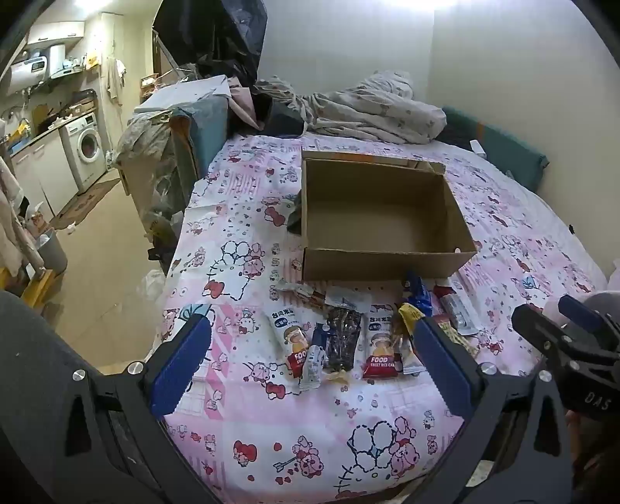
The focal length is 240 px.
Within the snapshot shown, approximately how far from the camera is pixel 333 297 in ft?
1.119

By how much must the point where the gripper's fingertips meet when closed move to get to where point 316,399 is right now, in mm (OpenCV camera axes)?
(6, 138, 103)

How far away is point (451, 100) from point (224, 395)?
2.022 m

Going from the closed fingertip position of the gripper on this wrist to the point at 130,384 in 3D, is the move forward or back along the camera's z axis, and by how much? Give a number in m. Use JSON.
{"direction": "back", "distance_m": 0.079}

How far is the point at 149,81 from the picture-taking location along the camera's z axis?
7.078 feet

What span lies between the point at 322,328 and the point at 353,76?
1.804 meters

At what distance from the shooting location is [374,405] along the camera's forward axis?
22.5cm

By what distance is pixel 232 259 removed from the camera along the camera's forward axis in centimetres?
39.9

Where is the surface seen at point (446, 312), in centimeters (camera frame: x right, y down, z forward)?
(22.1, 10.4, 33.6)

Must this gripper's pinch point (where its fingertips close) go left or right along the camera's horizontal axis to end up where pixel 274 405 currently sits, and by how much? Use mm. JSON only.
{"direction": "left", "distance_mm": 41}

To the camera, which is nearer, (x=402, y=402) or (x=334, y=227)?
(x=402, y=402)

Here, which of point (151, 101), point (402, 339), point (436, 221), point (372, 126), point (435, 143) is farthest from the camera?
point (435, 143)

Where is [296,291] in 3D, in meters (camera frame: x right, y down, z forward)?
(-0.021, 0.062, 0.340)

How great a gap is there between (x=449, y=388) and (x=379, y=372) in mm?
214

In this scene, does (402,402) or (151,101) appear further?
(151,101)

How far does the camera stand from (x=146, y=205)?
2.252 ft

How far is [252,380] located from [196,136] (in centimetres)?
56.5

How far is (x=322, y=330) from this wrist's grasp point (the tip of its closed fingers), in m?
0.171

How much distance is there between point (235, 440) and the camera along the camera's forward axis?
186mm

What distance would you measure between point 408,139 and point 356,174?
884 millimetres

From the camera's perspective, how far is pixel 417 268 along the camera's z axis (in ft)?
1.168

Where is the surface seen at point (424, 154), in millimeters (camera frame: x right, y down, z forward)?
(521, -432, 957)

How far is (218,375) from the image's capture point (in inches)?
9.60

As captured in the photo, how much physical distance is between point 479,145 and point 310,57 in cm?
127.5

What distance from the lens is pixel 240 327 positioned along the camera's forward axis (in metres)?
0.303

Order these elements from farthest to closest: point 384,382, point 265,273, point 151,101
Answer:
point 151,101
point 265,273
point 384,382

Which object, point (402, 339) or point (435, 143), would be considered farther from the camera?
point (435, 143)
